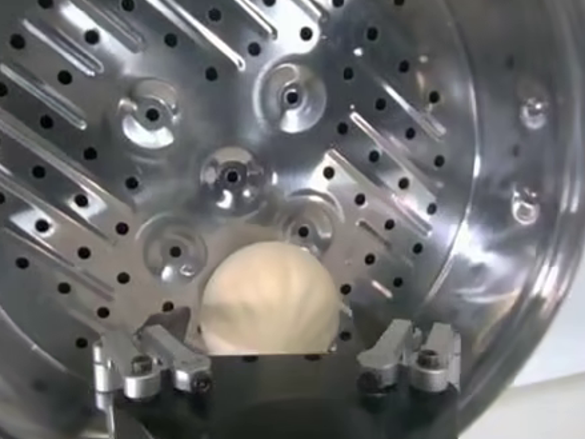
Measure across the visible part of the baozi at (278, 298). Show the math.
Real size: about 7.9 cm
Edges: (201, 298), (341, 298)
Size in the image = 341 - 201 = 140 px
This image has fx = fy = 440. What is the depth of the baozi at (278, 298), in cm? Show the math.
Distance = focal length * real size / size in the image = 440 * 7.9 / 140 = 24.8 cm
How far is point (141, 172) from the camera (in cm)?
22.8
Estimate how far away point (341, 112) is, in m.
0.239
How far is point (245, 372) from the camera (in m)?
0.159
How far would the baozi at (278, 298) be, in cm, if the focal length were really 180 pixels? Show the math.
Distance = focal length * real size / size in the image = 180 * 7.9 / 140 = 10.2 cm
